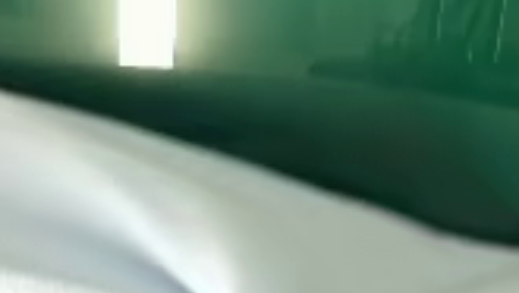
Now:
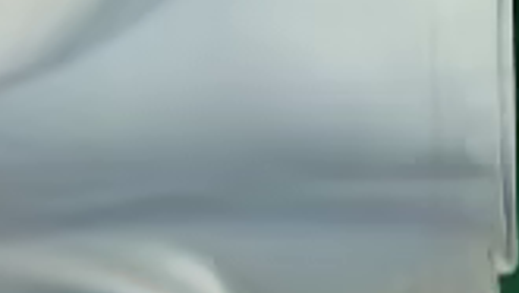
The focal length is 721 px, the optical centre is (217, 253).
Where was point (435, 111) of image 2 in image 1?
out of view
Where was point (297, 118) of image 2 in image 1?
out of view
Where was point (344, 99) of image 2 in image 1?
out of view
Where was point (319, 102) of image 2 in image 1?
out of view
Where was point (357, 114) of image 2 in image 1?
out of view
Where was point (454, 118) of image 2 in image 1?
out of view
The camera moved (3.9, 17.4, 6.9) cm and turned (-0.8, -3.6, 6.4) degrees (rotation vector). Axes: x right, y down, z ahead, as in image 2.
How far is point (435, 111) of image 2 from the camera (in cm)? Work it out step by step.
In image 1: out of view, so can't triangulate
Depth by eye ≈ 23.4 cm
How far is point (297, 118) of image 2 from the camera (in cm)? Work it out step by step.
In image 1: out of view, so can't triangulate
Depth by eye ≈ 24.0 cm
